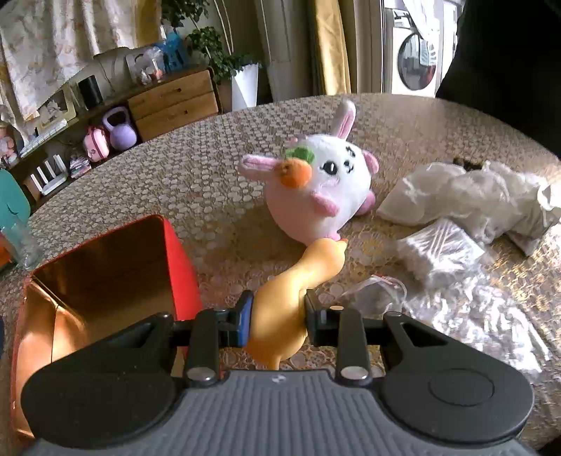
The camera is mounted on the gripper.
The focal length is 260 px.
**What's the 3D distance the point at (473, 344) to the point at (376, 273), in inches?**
4.3

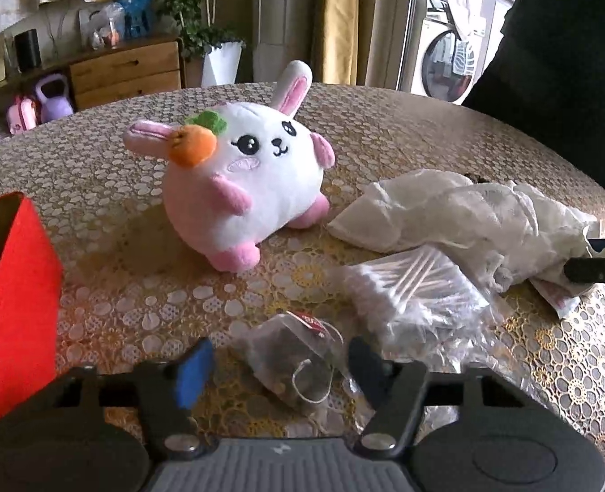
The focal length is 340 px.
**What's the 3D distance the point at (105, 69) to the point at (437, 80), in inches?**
67.2

